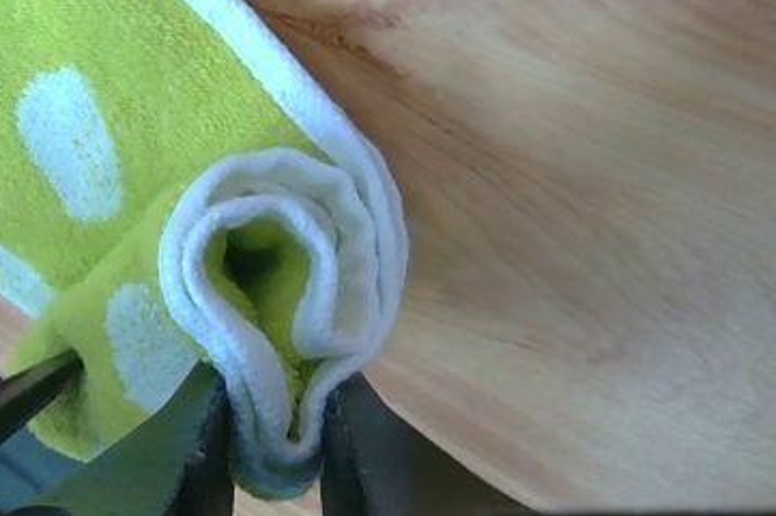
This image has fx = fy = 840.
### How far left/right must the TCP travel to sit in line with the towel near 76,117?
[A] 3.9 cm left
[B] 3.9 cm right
[A]

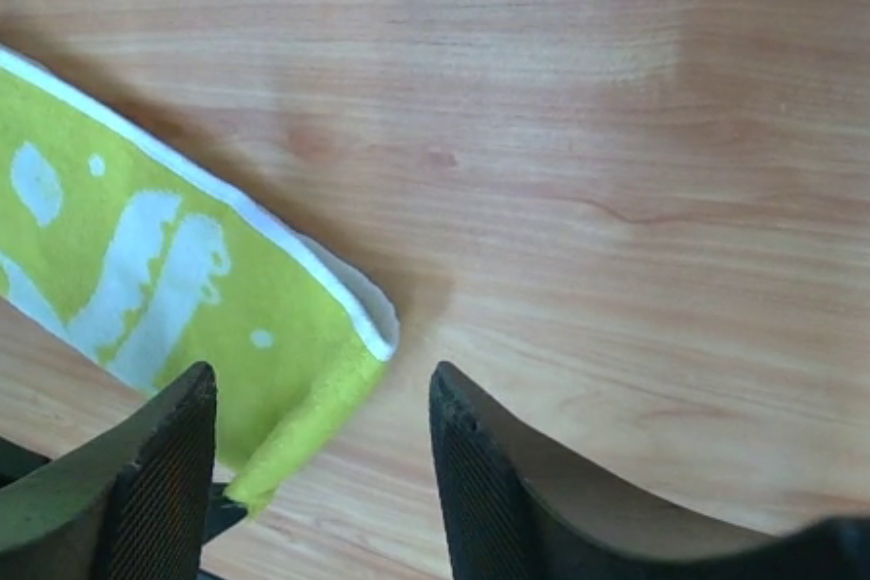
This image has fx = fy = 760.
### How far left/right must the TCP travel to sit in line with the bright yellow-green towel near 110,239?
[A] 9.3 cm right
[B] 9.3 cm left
[B]

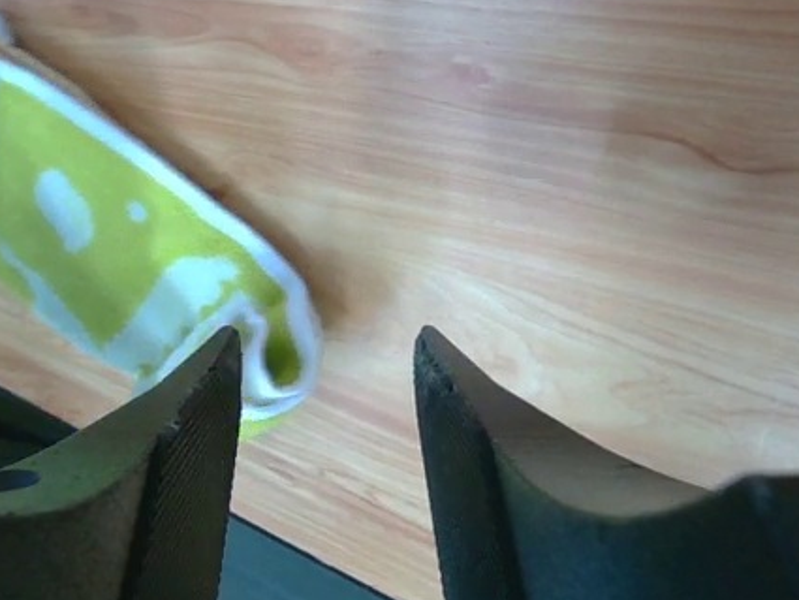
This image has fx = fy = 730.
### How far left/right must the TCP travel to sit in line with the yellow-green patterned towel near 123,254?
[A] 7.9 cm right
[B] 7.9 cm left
[B]

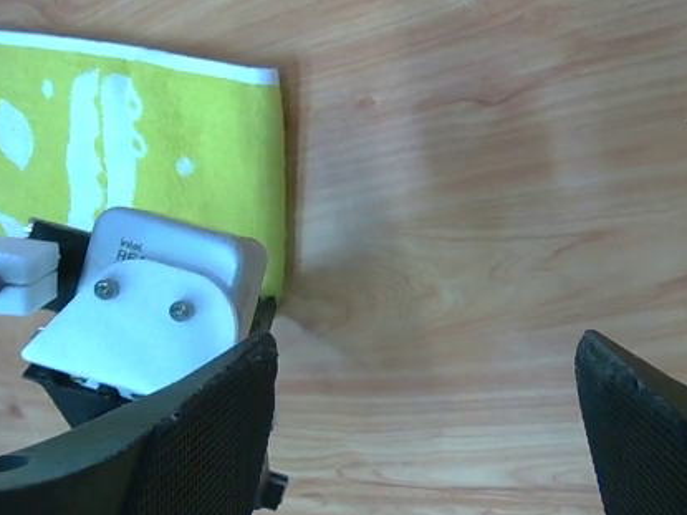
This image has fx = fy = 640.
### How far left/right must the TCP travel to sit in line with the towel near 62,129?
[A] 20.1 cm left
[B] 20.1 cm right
[A]

